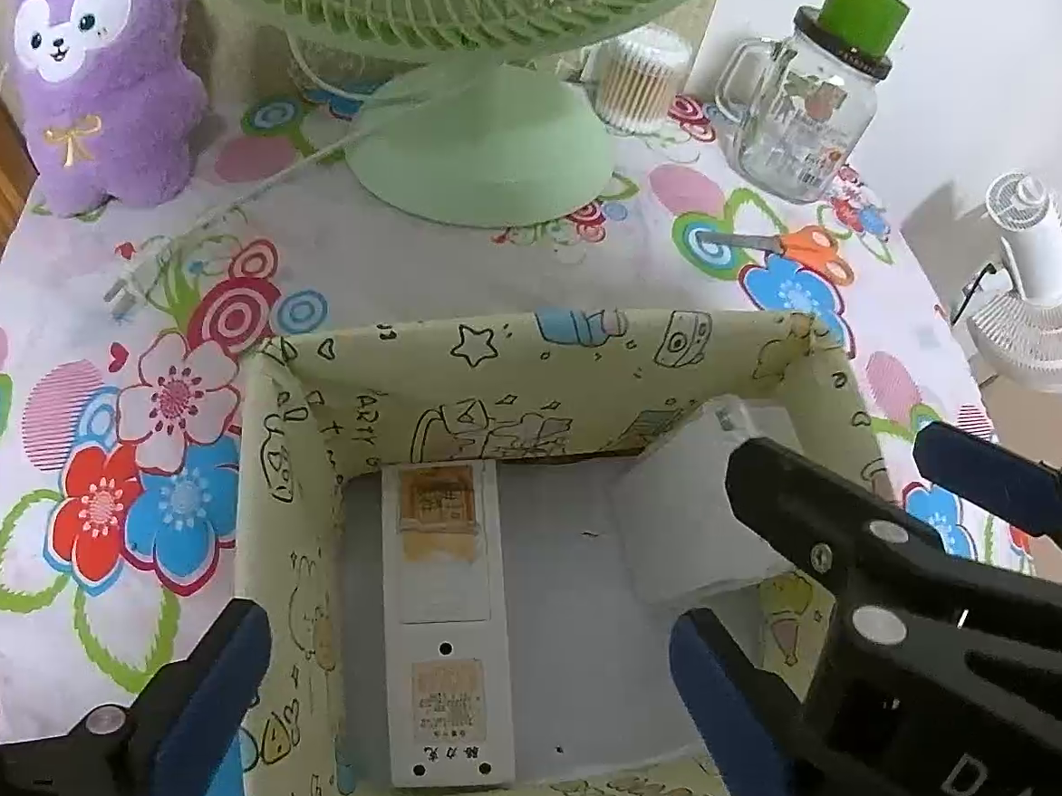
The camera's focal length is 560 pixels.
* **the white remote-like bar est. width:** 4.3 cm
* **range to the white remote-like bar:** 18.9 cm
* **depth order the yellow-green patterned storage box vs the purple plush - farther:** The purple plush
